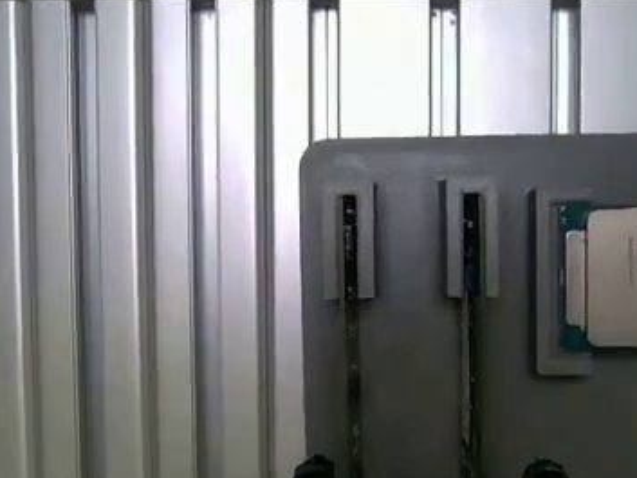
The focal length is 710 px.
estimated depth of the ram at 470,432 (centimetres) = 21.9
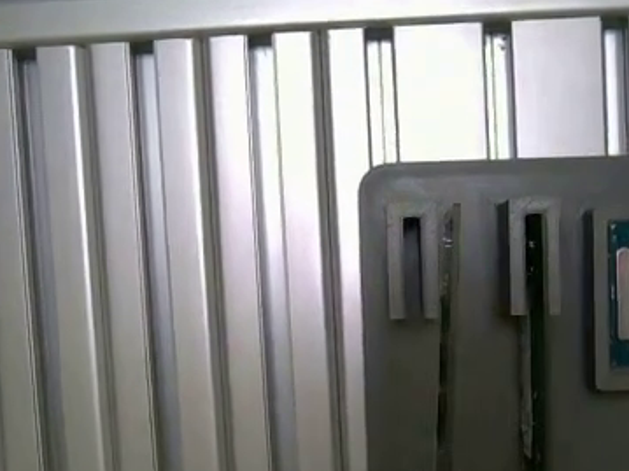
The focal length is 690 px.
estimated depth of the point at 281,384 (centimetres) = 23.5
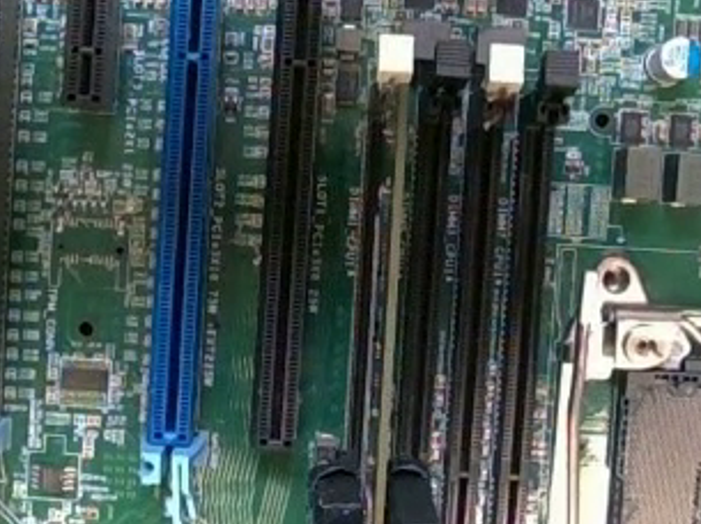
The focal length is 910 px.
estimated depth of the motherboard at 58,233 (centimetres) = 18.0
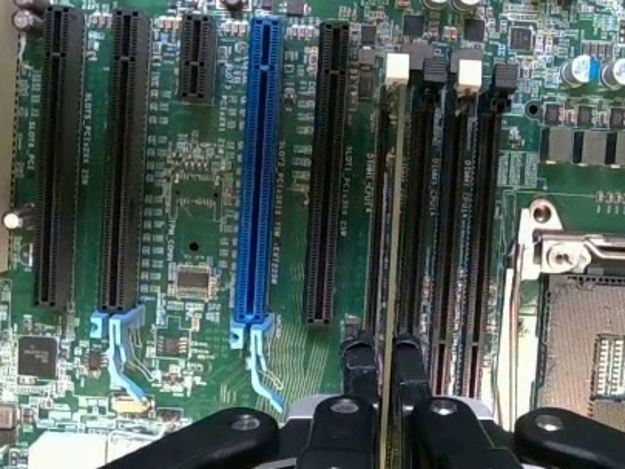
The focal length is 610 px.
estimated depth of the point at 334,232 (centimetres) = 18.4
